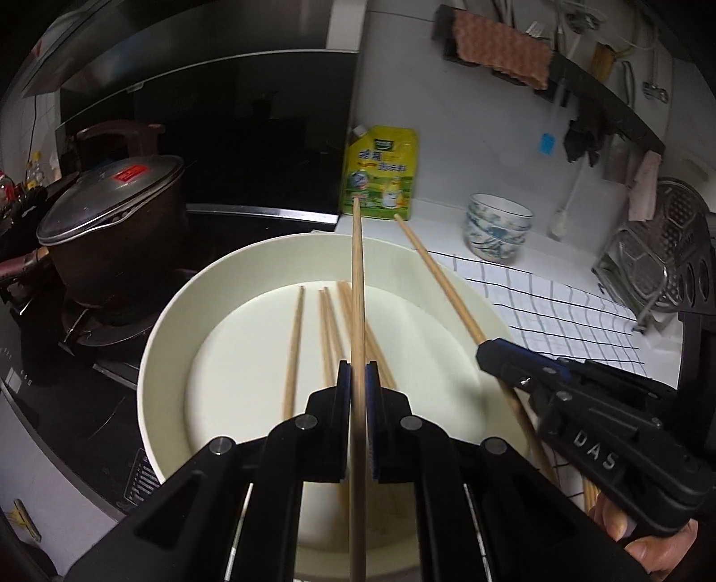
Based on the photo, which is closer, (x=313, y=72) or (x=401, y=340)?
(x=401, y=340)

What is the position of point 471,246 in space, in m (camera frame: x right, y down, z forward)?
(0.204, -0.096, 0.456)

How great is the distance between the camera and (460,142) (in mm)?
424

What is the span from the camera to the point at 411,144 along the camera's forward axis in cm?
43.6

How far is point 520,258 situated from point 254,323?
506 millimetres

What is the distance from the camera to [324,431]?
0.077 meters

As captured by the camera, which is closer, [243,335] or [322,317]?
[243,335]

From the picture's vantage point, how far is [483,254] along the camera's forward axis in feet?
1.434

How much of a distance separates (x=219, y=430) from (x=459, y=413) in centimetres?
19.8

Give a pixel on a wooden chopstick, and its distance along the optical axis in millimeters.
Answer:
[357, 269], 168 millimeters

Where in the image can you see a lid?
(112, 211)

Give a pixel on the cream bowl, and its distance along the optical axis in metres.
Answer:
(170, 323), 0.179 metres

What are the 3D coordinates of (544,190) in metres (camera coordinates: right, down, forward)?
(0.397, -0.233, 0.448)

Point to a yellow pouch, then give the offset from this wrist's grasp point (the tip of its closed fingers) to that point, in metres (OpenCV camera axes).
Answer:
(381, 175), offset (0.043, -0.263, 0.332)

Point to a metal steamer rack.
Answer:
[662,269]

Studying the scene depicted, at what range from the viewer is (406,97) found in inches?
15.11

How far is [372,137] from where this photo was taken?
1.418 feet

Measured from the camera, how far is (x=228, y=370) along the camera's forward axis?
8.38 inches

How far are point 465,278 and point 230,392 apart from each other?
13.41 inches

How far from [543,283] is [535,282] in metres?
0.017

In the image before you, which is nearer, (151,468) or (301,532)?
(301,532)

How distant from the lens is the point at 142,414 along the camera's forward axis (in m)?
0.116
